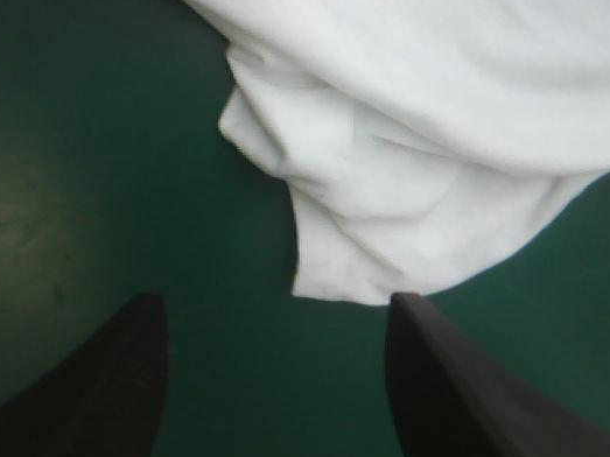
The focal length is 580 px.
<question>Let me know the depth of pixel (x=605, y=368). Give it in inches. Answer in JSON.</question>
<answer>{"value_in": 11.0}</answer>
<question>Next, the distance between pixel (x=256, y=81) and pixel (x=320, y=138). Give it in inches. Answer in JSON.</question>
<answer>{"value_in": 1.4}</answer>
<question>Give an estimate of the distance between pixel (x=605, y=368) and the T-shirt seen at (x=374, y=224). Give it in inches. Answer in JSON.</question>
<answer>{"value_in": 5.1}</answer>
